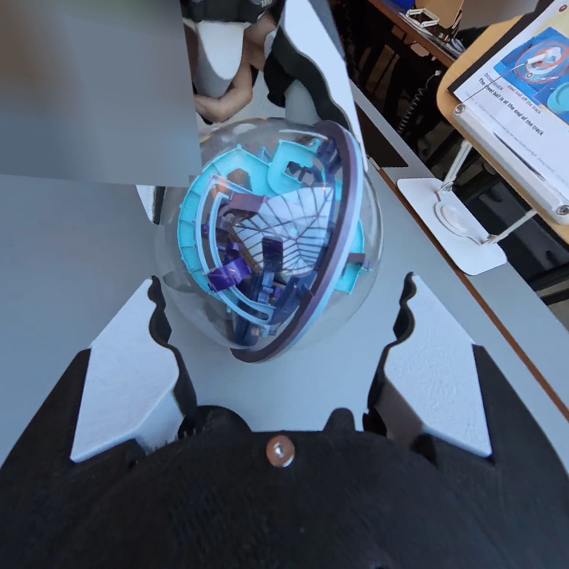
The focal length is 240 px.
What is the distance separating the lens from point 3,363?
16.5cm

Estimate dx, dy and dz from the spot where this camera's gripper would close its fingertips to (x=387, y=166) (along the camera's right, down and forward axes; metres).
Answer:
(0.214, -0.232, 0.341)

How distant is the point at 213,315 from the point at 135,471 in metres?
0.083

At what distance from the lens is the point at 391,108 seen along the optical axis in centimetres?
198.0

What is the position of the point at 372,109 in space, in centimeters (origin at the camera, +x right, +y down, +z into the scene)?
(22.8, -45.1, 61.6)

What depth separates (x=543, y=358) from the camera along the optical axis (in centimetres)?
36.4

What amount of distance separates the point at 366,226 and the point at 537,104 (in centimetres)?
37.0

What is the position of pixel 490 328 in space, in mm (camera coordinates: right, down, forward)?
(308, 66, 356)

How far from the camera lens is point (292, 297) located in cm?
11.2

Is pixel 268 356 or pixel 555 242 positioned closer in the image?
pixel 268 356

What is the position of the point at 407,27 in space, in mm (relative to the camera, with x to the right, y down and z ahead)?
(732, -1535, 1425)

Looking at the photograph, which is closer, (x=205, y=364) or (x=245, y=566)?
(x=245, y=566)

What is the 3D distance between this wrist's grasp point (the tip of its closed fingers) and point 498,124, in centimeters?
39.0

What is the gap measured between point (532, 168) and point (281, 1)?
1.155ft

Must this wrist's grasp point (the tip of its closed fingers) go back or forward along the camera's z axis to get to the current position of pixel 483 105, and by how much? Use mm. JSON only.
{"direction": "forward", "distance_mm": 177}

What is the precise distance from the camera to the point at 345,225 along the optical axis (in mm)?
102

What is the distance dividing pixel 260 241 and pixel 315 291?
0.036 meters

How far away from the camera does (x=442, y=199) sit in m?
0.485

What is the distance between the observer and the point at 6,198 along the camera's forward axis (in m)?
0.217

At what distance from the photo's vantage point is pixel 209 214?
117 millimetres

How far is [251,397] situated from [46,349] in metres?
0.158

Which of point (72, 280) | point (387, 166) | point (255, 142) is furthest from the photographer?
point (387, 166)

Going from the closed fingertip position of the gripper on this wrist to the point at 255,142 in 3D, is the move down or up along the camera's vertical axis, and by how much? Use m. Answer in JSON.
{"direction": "up", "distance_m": 0.061}

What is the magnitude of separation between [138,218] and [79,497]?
25.8cm

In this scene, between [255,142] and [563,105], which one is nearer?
[255,142]

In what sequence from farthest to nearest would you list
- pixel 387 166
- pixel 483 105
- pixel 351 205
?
pixel 387 166 > pixel 483 105 > pixel 351 205

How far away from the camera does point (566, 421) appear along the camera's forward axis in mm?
317
